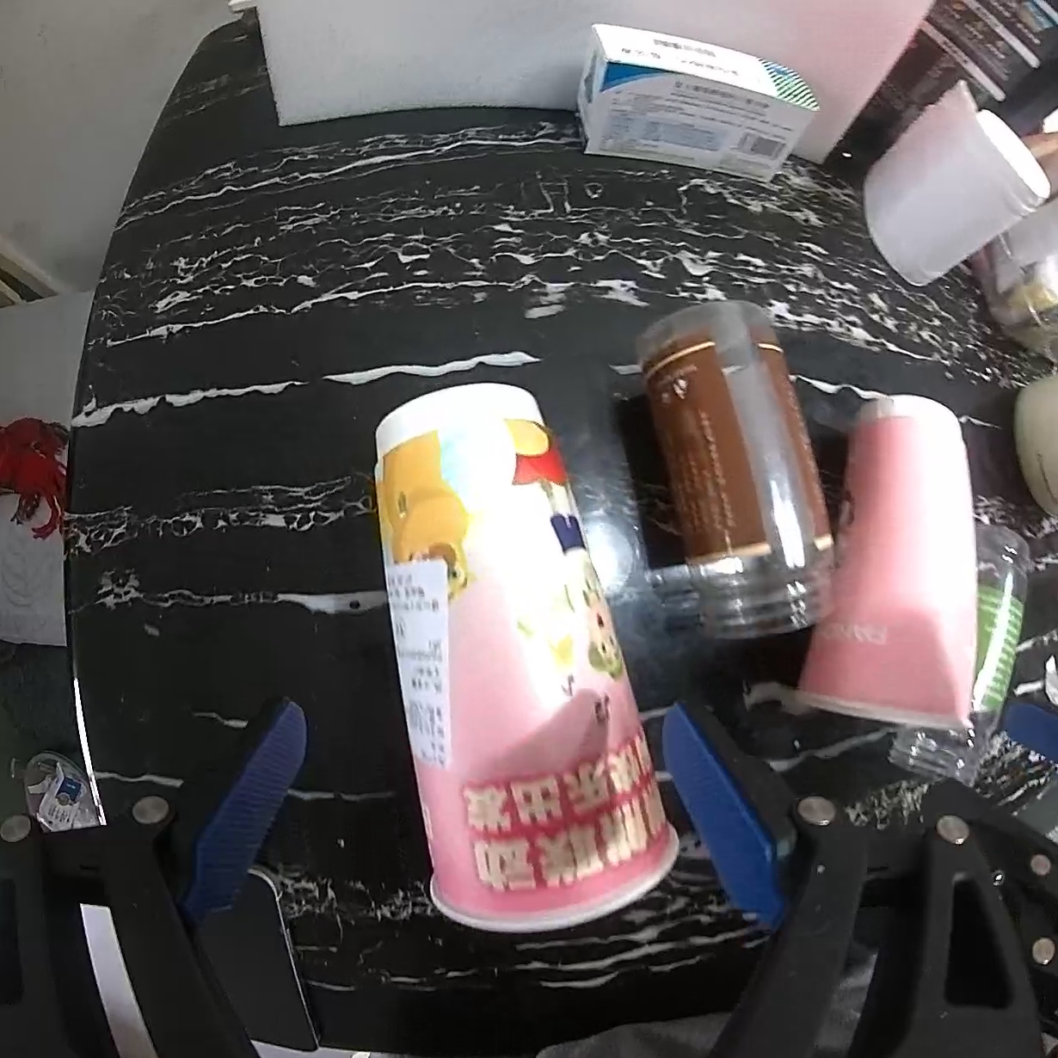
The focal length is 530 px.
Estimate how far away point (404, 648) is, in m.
0.157
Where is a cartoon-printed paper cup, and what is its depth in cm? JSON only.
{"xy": [544, 825], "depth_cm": 13.0}
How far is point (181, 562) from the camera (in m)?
0.214
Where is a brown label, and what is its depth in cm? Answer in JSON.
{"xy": [688, 390], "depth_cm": 17.1}
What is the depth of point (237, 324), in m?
0.221
